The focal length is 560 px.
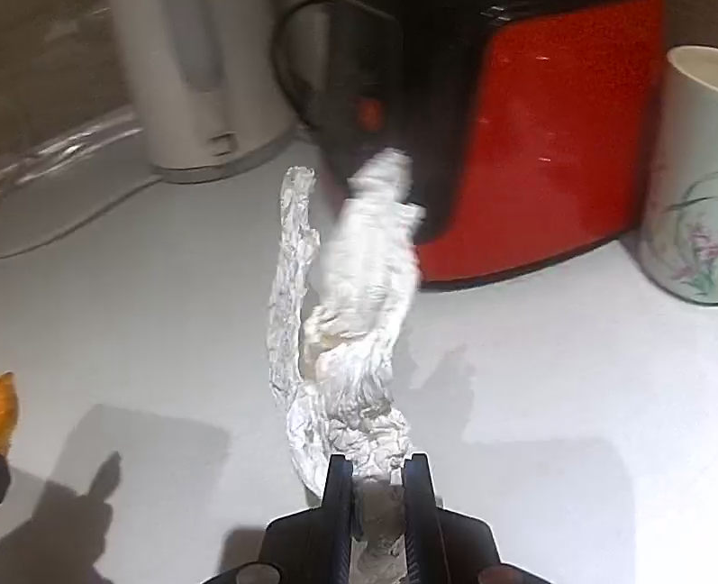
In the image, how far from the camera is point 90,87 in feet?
1.760

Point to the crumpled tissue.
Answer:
(355,300)

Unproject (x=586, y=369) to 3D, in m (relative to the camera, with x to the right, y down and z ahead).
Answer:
(0.120, 0.040, 0.276)

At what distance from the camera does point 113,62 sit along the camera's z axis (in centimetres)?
53.3

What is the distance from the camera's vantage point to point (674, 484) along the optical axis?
218 mm

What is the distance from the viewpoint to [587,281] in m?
0.323

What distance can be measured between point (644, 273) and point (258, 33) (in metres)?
0.343

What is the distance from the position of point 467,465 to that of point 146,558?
15.8 cm

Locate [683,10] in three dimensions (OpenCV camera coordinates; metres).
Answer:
(0.218, -0.198, 0.298)

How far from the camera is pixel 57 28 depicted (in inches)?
18.79

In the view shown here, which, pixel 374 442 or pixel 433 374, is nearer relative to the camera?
pixel 374 442

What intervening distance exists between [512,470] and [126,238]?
0.342 meters

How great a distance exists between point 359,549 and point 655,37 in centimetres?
30.6

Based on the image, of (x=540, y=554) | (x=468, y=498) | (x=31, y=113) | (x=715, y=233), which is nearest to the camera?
(x=540, y=554)

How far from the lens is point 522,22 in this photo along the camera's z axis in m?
0.235

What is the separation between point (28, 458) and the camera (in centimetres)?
27.4

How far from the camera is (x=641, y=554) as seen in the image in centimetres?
19.8
